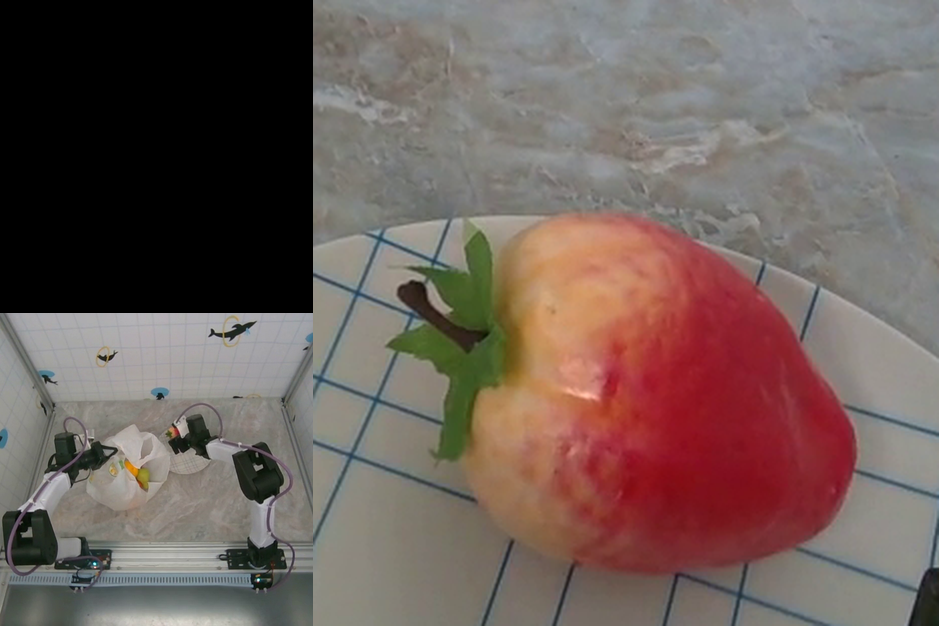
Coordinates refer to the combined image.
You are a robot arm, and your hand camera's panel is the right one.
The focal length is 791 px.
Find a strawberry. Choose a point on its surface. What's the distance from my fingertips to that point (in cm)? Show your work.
Where the fingertips would meet: at (538, 614), depth ≈ 9.5 cm
Strawberry: at (645, 393), depth ≈ 11.1 cm
Forward = object depth - fingertip depth = 11.1 - 9.5 = 1.6 cm
Right of the fingertips ≈ 1.5 cm
Down from the fingertips ≈ -2.5 cm
Straight-line distance = sqrt(forward^2 + right^2 + down^2) = sqrt(1.6^2 + 1.5^2 + (-2.5)^2) = 3.3 cm
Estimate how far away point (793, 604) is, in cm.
15.0
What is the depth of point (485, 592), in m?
0.147
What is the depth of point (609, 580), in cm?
14.9
